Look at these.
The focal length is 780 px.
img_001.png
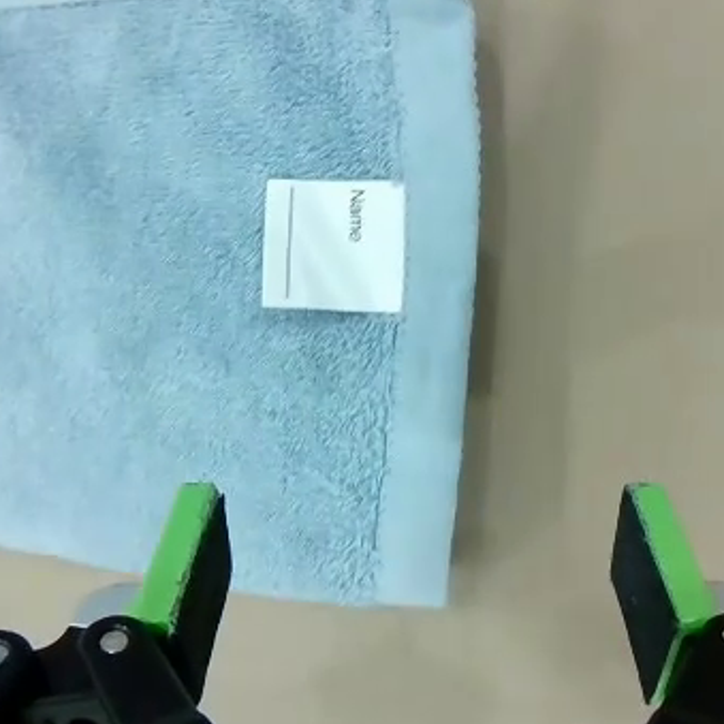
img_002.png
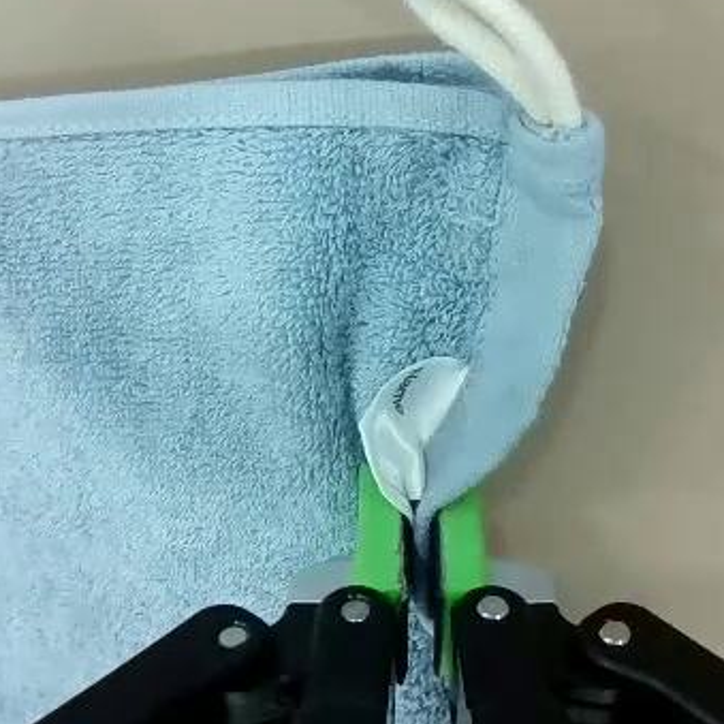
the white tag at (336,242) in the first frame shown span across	3.5 cm
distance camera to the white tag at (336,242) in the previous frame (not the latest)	18.7 cm
